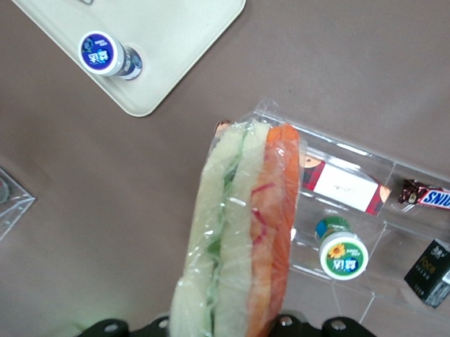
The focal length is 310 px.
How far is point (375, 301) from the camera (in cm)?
54.2
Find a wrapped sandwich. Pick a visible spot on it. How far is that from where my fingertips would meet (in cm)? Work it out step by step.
Where the fingertips would meet: pixel (237, 295), depth: about 15.5 cm
Wrapped sandwich: pixel (238, 253), depth: about 11.9 cm
Forward = object depth - fingertip depth = 11.9 - 15.5 = -3.6 cm
Right of the fingertips: about 0.2 cm
Down from the fingertips: about -2.9 cm
Distance = sqrt(forward^2 + right^2 + down^2) = sqrt((-3.6)^2 + 0.2^2 + (-2.9)^2) = 4.6 cm
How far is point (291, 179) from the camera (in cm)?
15.1
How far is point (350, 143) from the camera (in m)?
0.487
